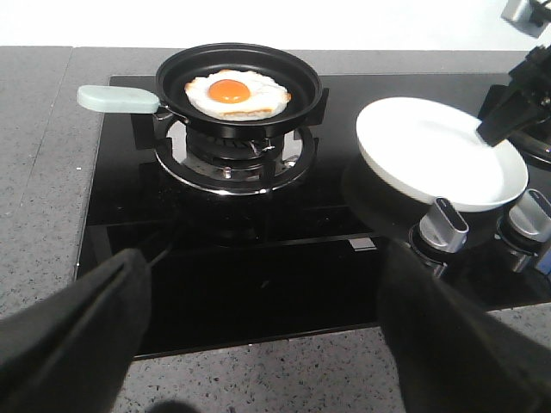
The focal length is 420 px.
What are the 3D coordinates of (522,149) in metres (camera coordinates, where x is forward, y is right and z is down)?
(0.526, 0.304, -0.047)

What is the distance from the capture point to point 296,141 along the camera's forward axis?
1.584 feet

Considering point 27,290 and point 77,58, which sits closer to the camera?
point 27,290

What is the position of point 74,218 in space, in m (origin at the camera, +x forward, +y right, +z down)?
(0.380, -0.180, 0.028)

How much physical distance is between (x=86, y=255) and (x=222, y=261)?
11.1 centimetres

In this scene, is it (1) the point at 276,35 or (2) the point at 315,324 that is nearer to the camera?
(2) the point at 315,324

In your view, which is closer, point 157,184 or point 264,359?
point 264,359

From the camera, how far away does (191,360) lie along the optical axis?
0.960 ft

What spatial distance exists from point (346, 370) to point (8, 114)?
0.46m

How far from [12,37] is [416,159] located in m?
0.58

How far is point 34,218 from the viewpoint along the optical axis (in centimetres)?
37.7

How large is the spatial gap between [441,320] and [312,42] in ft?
2.25

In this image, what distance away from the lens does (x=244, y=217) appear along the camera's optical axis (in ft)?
1.30

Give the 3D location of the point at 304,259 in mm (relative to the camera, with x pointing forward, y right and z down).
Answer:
(366, 24, 62)

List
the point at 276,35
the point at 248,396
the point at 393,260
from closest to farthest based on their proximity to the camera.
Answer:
the point at 393,260
the point at 248,396
the point at 276,35

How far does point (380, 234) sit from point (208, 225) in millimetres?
159

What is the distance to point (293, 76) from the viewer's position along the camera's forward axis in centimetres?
46.4

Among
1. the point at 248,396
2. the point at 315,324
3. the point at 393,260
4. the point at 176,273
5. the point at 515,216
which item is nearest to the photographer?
the point at 393,260

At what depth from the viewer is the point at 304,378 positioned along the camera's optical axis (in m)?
0.29

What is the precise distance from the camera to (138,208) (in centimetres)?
39.4

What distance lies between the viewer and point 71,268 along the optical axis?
342 mm

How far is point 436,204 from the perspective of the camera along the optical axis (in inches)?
14.84
